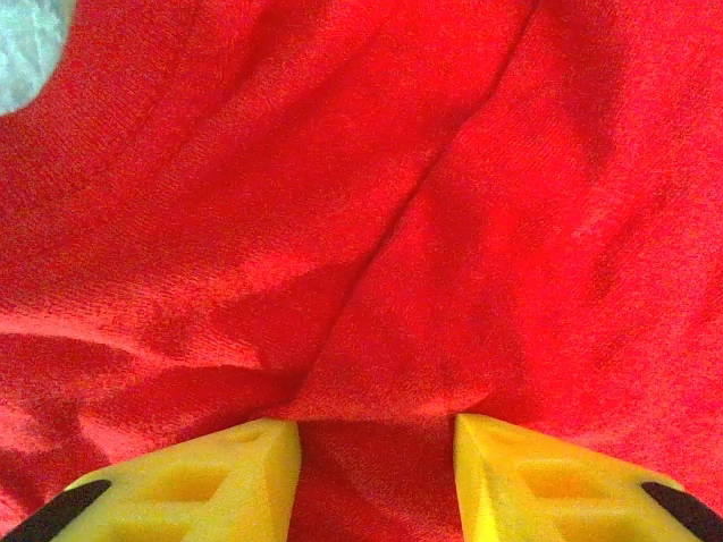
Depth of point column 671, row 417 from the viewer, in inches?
3.6 in.
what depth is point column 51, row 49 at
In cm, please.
8.2 cm.
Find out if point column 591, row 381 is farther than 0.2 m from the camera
No.
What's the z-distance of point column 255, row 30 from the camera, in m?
0.079 m.
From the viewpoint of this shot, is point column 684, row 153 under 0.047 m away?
No.
